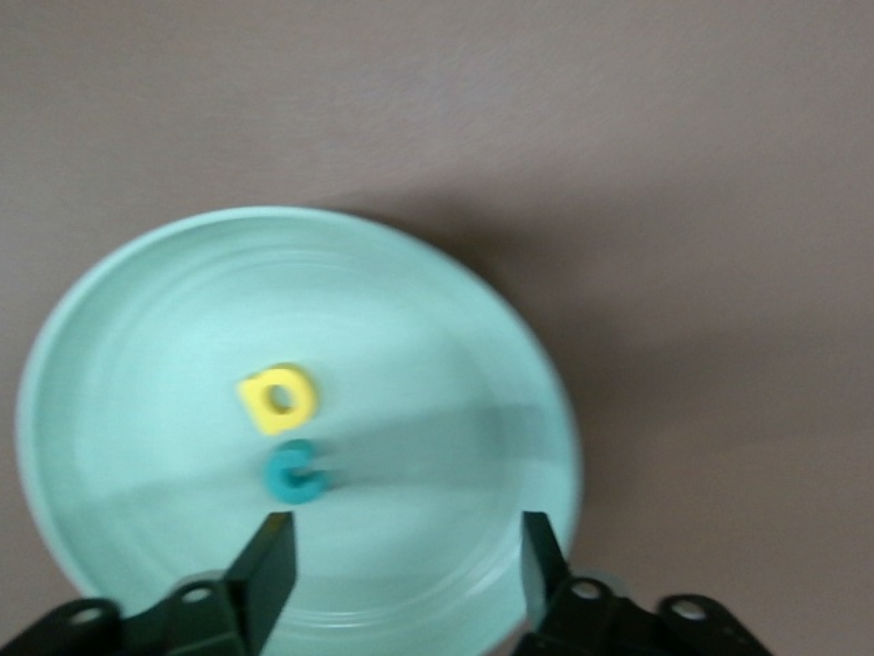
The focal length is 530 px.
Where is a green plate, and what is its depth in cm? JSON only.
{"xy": [441, 436], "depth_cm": 20.3}
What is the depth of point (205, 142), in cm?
18.2
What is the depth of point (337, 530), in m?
0.217
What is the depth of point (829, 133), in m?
0.174
